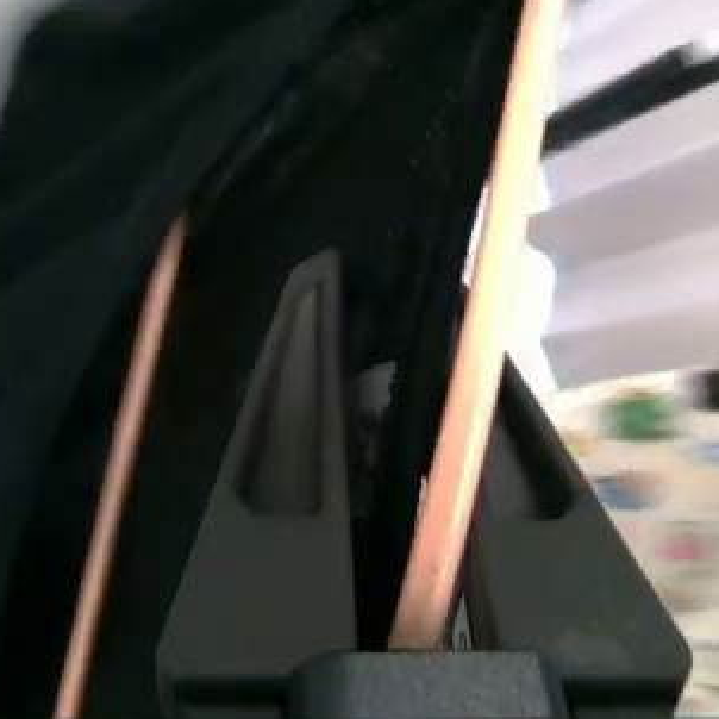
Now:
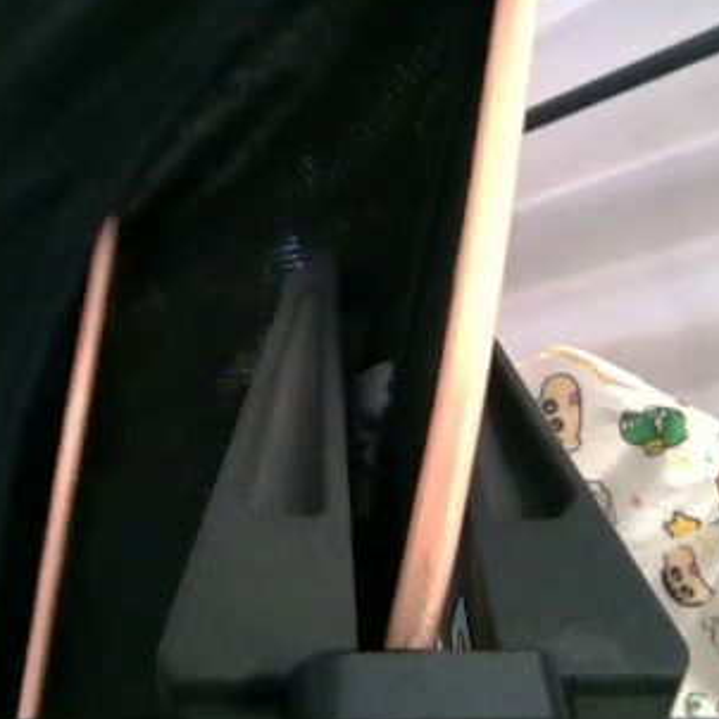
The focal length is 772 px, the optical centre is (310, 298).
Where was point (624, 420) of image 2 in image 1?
out of view
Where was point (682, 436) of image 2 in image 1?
out of view
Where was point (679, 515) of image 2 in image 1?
out of view
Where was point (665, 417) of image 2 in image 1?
out of view
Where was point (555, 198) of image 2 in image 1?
out of view
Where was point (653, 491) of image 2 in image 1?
out of view
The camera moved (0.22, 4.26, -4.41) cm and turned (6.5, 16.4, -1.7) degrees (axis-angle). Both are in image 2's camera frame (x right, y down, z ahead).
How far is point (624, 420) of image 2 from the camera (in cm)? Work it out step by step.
Same point in image 1: out of view, so can't triangulate
Estimated depth ~ 50.3 cm
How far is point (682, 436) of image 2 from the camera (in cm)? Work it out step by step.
Same point in image 1: out of view, so can't triangulate
Estimated depth ~ 49.5 cm
